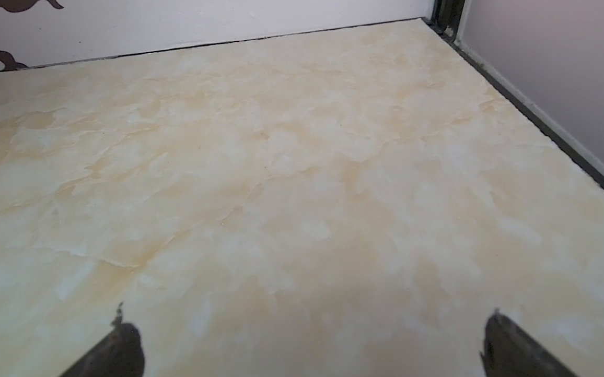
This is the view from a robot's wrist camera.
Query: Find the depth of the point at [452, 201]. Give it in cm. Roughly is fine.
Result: 24cm
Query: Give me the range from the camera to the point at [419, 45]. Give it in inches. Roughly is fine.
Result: 15in
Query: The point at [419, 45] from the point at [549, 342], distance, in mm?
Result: 302mm
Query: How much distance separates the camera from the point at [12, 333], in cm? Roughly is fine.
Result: 20cm
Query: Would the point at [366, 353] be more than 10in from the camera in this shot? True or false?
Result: False
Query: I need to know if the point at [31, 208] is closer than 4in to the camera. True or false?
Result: False
